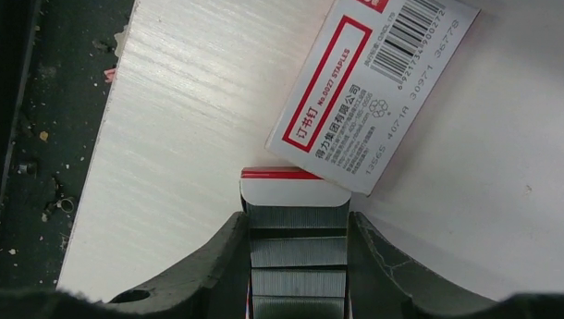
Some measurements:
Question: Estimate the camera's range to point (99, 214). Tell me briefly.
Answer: Roughly 16.1 centimeters.

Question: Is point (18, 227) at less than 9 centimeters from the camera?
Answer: No

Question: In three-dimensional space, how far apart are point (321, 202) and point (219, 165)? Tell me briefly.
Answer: Roughly 4.1 centimeters in a straight line.

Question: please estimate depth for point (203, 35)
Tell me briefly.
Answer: It's roughly 13.6 centimeters from the lens.

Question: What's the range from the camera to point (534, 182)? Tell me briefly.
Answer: Point (534, 182) sits about 13.8 centimeters away.

